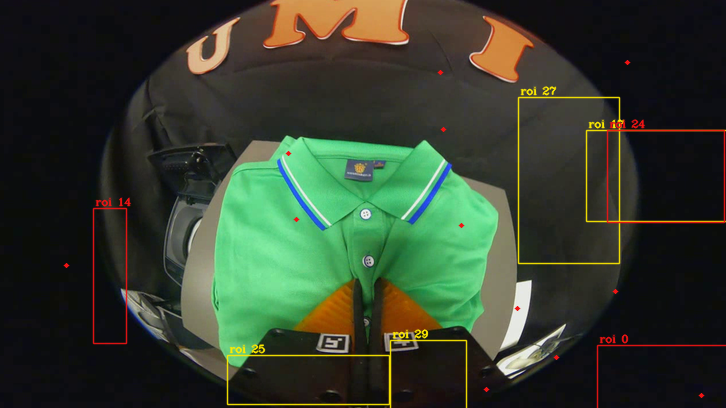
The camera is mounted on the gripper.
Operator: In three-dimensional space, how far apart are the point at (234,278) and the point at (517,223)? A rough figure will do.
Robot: Straight line: 131 cm.
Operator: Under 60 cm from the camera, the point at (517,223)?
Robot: Nope.
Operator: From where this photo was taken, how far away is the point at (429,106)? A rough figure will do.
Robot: About 48 cm from the camera.
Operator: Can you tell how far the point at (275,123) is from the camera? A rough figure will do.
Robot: 60 cm or so.
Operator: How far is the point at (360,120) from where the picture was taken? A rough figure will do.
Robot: The depth is 57 cm.
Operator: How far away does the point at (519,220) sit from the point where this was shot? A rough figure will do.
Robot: It's roughly 84 cm from the lens.
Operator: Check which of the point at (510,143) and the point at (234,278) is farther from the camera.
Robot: The point at (510,143).
